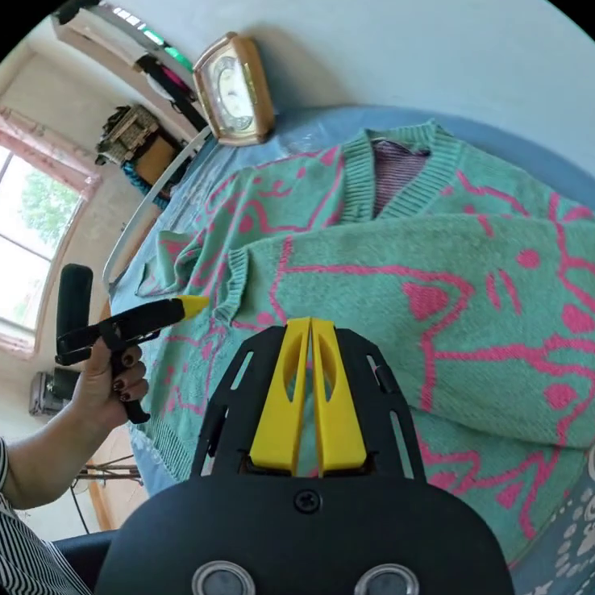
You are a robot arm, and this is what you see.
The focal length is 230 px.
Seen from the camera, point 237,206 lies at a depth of 54.7 centimetres.
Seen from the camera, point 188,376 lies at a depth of 46.8 centimetres.
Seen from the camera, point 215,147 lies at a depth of 103.2 centimetres.
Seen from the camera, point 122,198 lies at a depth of 281.3 centimetres.
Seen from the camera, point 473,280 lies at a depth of 22.8 centimetres.
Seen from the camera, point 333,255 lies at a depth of 34.0 centimetres.
